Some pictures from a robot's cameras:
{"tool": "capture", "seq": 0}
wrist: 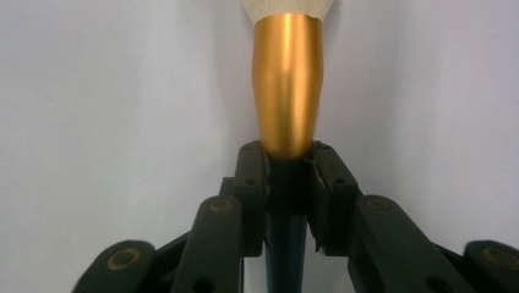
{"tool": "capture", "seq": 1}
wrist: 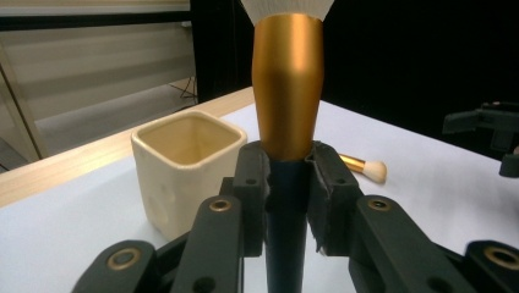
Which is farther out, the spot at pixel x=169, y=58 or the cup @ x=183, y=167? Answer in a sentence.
Of the two, the spot at pixel x=169, y=58 and the cup @ x=183, y=167, the farther is the spot at pixel x=169, y=58.
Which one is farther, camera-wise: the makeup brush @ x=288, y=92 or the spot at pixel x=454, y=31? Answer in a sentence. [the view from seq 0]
Between the makeup brush @ x=288, y=92 and the spot at pixel x=454, y=31, the more distant from the lens is the spot at pixel x=454, y=31.
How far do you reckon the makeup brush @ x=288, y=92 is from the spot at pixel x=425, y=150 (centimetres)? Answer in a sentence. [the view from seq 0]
Going straight from the makeup brush @ x=288, y=92 to the spot at pixel x=425, y=150 covers 7.9 centimeters.
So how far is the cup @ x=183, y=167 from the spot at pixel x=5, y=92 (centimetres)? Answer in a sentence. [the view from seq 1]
The straight-line distance between the cup @ x=183, y=167 and the spot at pixel x=5, y=92 is 130.5 centimeters.
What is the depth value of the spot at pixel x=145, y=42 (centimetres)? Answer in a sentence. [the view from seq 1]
Seen from the camera, the spot at pixel x=145, y=42 lies at a depth of 144.4 centimeters.
